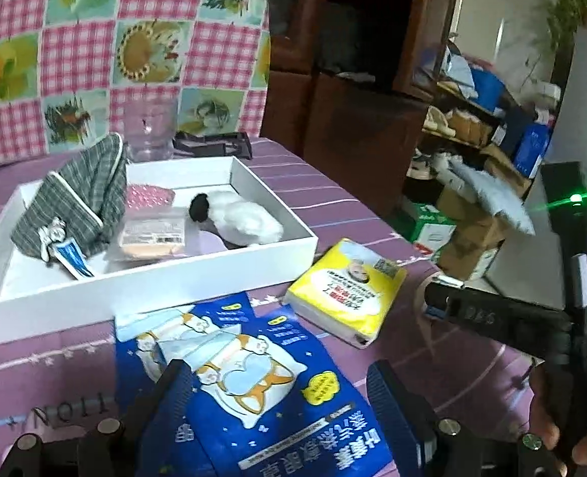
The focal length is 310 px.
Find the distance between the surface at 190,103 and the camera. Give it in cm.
49.6 cm or so.

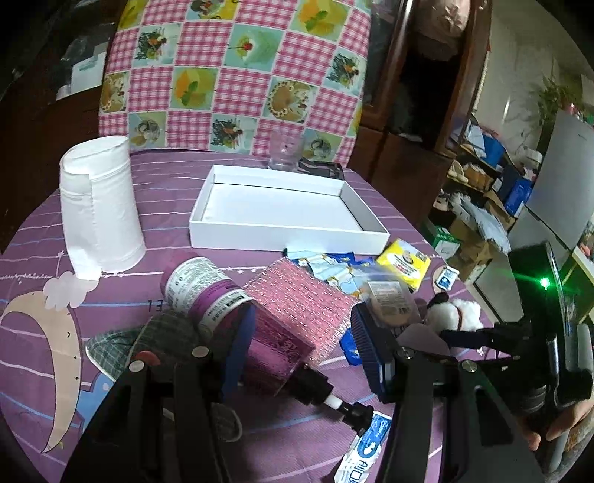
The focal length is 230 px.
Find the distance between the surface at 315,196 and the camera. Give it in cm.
44.1 cm or so.

